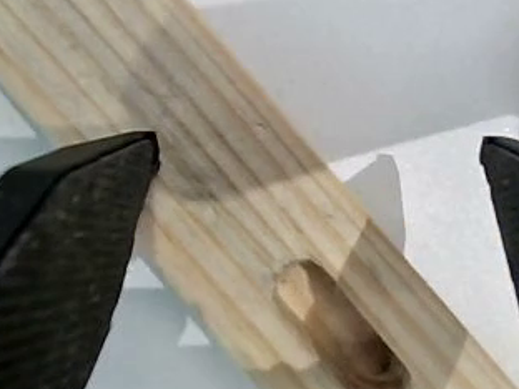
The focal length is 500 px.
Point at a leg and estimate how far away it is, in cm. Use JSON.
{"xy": [107, 22], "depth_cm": 10.7}
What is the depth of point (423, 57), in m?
0.138
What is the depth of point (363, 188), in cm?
12.9
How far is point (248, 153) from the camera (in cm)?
10.6
